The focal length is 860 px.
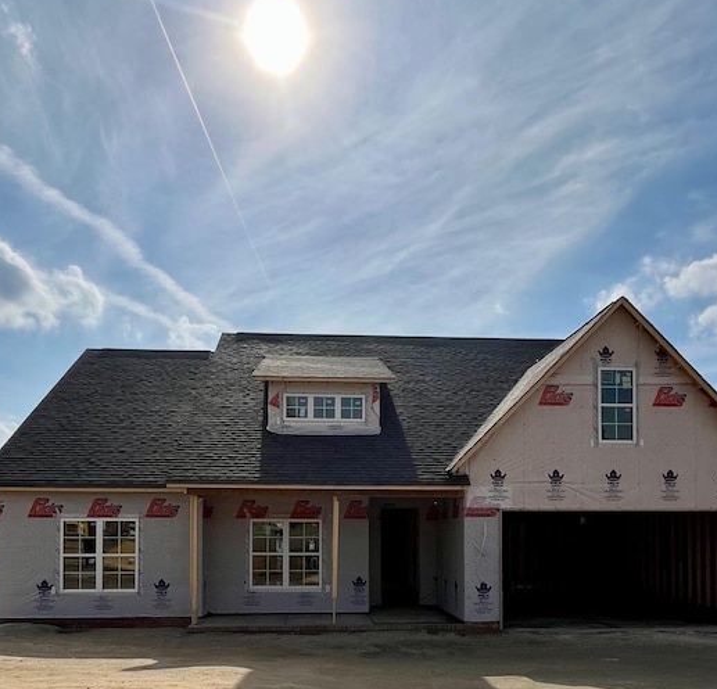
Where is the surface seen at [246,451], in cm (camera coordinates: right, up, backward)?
(-223, -212, -1710)

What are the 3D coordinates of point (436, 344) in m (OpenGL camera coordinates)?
(2.07, -0.01, -22.94)

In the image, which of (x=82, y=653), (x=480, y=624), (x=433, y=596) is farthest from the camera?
(x=433, y=596)

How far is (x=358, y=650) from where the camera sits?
46.2 ft

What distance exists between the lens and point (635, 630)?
53.7 ft

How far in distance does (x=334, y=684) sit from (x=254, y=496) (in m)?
7.03

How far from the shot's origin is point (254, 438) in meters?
17.7

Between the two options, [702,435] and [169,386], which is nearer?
[702,435]

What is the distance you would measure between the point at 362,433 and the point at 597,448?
4781 mm

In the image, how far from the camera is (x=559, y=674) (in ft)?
39.3

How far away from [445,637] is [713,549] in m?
6.32

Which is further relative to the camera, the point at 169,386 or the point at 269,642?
the point at 169,386

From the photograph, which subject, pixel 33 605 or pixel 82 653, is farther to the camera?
pixel 33 605

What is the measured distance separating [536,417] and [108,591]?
8.87m

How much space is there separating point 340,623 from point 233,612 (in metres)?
2.45

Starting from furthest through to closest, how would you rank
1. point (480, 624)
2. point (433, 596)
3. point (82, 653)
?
point (433, 596) > point (480, 624) > point (82, 653)

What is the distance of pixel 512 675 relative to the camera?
11769mm

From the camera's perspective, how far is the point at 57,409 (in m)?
19.0

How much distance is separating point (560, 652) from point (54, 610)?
9.51 metres

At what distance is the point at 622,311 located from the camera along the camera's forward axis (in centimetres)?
1645

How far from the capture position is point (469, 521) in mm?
16133

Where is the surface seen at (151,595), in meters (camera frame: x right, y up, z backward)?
(-4.00, -4.87, -16.74)

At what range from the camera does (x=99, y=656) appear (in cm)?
1321
